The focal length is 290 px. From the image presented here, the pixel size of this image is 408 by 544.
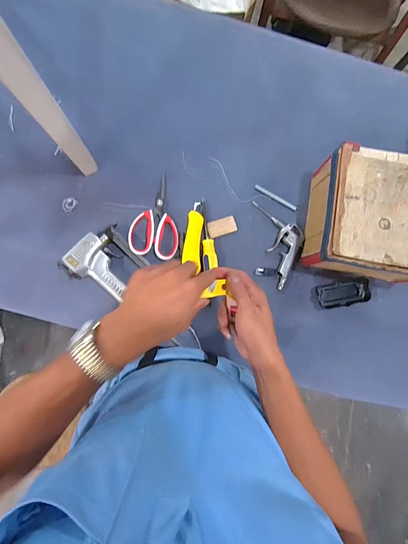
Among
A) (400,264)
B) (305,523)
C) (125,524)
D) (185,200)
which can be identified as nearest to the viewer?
(125,524)

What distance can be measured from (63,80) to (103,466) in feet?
2.387

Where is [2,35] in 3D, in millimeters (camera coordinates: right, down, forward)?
(-216, -253, 306)

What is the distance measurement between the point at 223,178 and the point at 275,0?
0.955 metres

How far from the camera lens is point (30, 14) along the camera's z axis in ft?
2.089

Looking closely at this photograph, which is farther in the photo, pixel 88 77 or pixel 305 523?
pixel 88 77

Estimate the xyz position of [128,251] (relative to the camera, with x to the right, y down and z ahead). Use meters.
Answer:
(-0.154, -0.042, 0.584)

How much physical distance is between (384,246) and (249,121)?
404 mm

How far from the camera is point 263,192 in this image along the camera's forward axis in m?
0.627

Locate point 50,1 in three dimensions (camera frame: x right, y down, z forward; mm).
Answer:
(-364, -640, 678)

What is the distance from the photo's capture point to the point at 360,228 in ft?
1.657

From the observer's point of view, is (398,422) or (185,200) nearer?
(185,200)

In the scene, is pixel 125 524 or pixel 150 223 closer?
pixel 125 524

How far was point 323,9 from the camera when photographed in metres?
1.061

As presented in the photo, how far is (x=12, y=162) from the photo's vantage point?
59.9cm

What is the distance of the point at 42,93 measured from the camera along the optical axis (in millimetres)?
387

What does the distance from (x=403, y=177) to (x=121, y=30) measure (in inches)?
29.54

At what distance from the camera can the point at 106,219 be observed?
1.990ft

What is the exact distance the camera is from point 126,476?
0.722 feet

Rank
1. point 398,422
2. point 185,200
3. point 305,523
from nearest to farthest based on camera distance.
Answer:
point 305,523 < point 185,200 < point 398,422

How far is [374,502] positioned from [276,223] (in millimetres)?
1534

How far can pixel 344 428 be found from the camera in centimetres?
134.1

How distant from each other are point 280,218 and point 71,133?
0.427 meters
